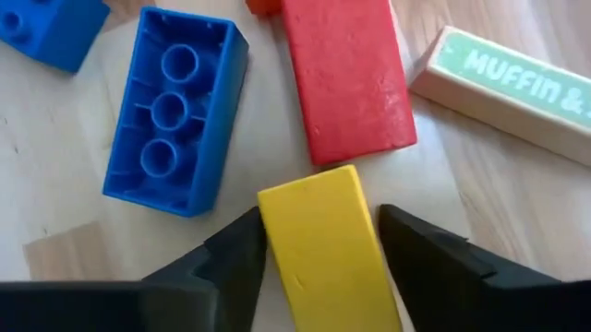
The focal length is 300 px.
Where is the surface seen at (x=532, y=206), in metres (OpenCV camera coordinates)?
(0.079, 0.013, 0.101)

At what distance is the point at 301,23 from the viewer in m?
0.08

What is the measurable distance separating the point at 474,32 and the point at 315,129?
7.1 cm

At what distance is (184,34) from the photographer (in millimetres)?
100

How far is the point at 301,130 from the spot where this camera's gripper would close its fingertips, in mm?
34

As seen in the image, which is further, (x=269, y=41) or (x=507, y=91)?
(x=269, y=41)

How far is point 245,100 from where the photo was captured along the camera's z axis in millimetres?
114

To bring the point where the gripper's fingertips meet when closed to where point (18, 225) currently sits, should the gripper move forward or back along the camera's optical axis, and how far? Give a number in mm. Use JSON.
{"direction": "forward", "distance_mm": 18}

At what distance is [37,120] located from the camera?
12.6cm

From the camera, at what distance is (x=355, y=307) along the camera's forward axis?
0.08 m

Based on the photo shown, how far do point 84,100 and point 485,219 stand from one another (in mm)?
161

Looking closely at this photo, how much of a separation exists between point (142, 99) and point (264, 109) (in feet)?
0.14

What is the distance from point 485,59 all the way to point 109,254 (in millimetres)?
149

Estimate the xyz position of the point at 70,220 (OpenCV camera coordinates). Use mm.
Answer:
(-96, 22, 124)

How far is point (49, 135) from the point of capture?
0.12 metres

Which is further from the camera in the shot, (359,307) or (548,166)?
(548,166)

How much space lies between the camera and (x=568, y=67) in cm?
10.0

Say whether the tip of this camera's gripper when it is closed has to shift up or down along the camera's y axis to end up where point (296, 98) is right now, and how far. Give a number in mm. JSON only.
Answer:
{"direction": "up", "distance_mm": 45}

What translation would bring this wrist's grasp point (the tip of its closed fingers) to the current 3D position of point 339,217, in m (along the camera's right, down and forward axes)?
(0.000, -0.005, -0.029)

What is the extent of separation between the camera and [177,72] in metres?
0.10

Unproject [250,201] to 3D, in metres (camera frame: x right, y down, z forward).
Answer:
(-0.019, 0.013, 0.114)

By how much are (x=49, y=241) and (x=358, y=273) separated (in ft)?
0.43

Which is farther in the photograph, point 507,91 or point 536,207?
point 536,207

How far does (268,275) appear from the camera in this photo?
11.4cm

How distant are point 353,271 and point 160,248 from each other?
0.08 m
